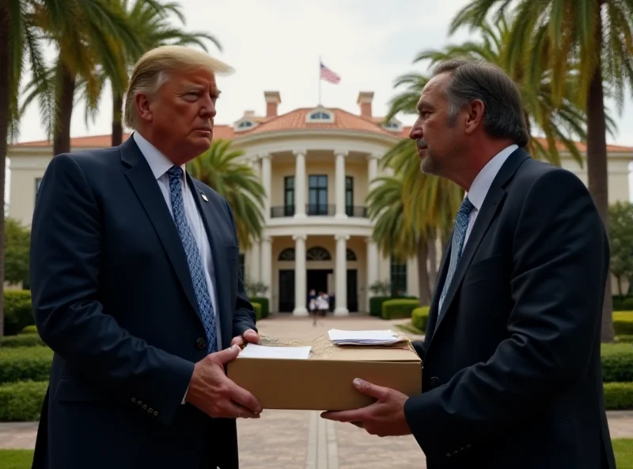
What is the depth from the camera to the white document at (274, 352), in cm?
209.4
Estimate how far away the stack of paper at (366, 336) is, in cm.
220.5
